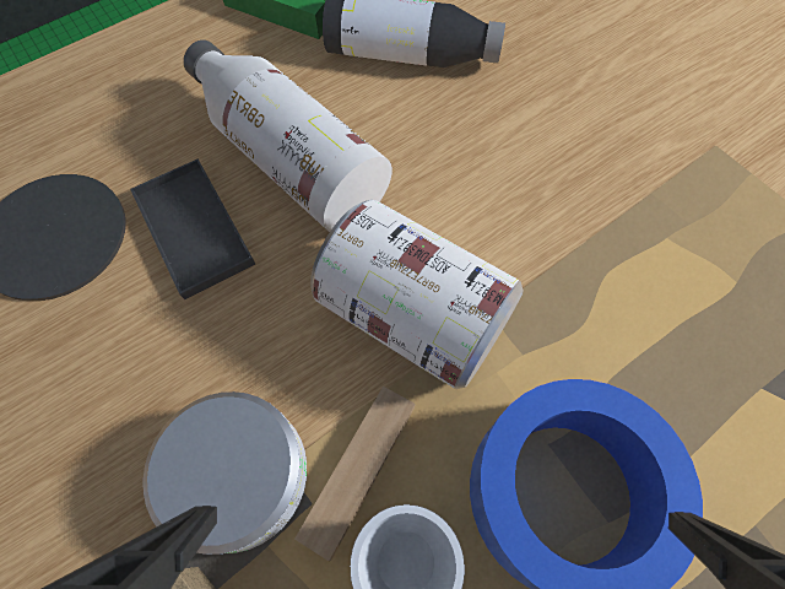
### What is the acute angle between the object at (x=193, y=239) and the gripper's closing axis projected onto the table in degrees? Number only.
59

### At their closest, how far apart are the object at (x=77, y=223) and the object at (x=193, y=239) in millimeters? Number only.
11

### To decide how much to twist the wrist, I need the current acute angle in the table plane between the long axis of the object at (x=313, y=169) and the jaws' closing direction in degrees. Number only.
45

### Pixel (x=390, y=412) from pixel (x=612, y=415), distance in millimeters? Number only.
125

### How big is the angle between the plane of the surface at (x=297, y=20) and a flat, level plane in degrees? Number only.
90

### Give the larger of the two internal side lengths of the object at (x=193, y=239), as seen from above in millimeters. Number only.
97

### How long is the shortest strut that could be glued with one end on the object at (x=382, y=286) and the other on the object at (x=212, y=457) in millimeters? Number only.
66

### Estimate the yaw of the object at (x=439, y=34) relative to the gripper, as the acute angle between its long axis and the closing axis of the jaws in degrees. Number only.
10

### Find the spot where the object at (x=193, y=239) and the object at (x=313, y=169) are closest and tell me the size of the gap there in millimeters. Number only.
27

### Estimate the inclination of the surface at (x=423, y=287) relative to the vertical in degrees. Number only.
75

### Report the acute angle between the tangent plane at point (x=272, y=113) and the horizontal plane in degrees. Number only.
15

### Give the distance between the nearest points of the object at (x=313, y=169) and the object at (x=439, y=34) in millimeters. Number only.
55

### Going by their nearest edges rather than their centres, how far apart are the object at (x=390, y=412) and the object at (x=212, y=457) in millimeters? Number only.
9

